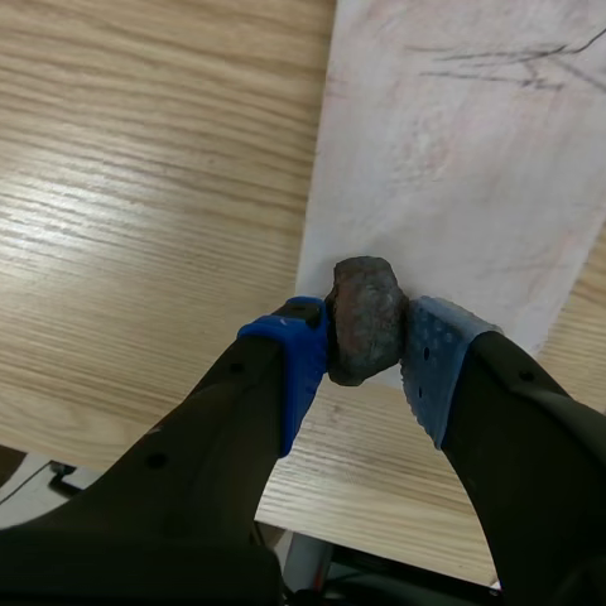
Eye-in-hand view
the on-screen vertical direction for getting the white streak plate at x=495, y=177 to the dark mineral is down
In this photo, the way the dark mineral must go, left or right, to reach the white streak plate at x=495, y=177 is right.
